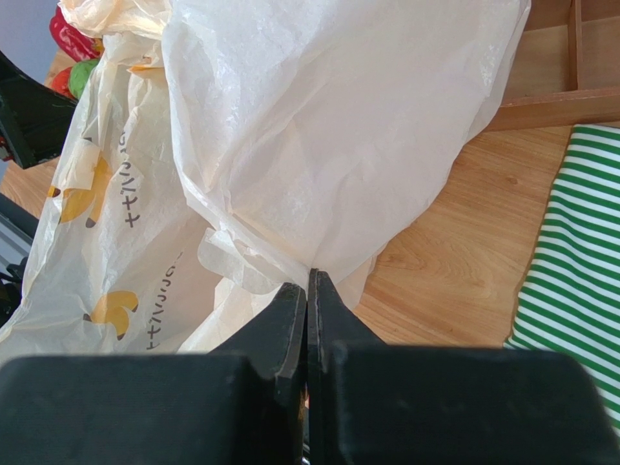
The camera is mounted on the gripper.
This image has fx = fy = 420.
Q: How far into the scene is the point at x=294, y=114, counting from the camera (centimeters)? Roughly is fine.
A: Roughly 15 centimetres.
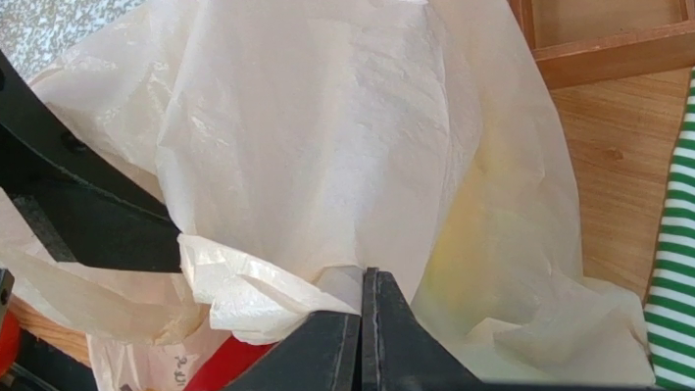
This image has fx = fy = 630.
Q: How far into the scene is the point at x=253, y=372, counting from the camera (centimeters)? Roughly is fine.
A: Roughly 9 centimetres.
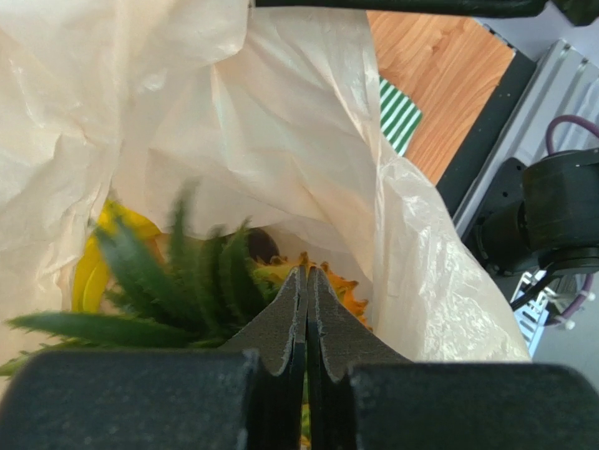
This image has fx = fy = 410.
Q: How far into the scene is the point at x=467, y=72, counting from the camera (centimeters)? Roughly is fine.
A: Roughly 46 centimetres.
